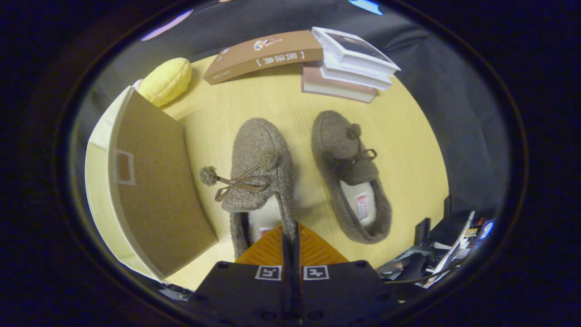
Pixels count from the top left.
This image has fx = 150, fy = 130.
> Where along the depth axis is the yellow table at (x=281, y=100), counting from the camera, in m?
The depth is 0.269 meters.
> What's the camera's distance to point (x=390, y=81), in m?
Estimated at 0.222 meters.
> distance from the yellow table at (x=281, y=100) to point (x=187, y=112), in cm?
Close to 21.0 centimeters.
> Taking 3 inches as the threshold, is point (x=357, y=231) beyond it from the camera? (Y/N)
Y.
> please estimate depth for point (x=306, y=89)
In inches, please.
I'd estimate 10.5 inches.
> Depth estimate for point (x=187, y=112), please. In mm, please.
About 241 millimeters.
